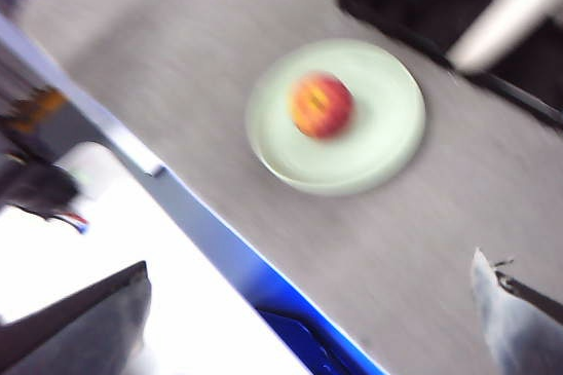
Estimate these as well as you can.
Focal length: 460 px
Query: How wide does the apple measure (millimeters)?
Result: 69
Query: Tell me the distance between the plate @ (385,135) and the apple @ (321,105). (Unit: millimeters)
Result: 91
